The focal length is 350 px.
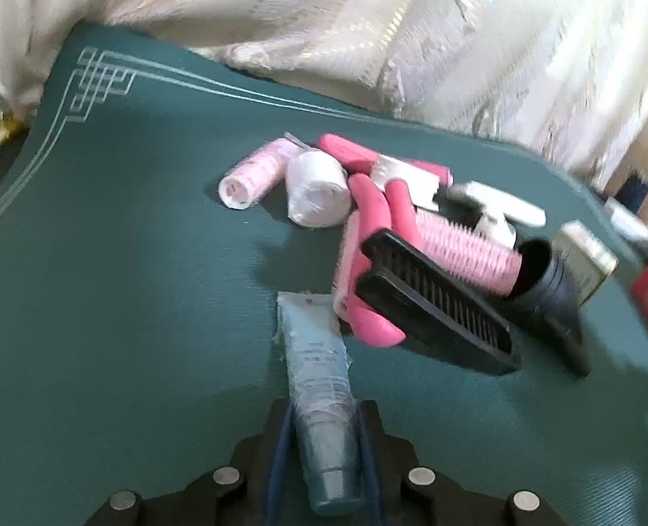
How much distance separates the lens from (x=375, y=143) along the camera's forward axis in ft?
1.163

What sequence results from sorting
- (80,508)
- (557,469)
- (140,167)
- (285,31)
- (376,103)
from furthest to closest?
(376,103) > (285,31) > (140,167) > (557,469) > (80,508)

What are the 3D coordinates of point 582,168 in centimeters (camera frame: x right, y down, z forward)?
(52.4, -22.0, 54.4)

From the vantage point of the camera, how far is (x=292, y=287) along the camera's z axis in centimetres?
17.7

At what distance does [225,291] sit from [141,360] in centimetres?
5.4

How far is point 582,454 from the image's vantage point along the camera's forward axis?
127 millimetres

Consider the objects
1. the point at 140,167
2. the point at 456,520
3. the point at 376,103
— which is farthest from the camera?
the point at 376,103

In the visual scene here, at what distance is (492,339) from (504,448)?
0.053m

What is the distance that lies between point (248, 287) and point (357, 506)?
0.377ft

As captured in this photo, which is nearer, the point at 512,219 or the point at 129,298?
the point at 129,298

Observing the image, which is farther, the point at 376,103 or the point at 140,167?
the point at 376,103

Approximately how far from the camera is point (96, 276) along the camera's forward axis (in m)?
0.159

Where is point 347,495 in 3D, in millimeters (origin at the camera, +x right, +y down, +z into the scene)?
(8, 74, 93)

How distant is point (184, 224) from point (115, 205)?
0.204 ft

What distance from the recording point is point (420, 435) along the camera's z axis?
127 millimetres

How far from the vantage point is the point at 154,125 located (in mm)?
300

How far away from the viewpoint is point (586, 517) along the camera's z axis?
3.90 inches

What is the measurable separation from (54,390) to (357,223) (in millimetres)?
167

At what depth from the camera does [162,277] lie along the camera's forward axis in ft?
0.545

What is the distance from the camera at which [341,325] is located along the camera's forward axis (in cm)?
15.9

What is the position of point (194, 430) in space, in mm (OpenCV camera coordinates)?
(-50, 62, 113)

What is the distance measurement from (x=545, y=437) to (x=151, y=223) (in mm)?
258

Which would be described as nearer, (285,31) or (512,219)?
(512,219)
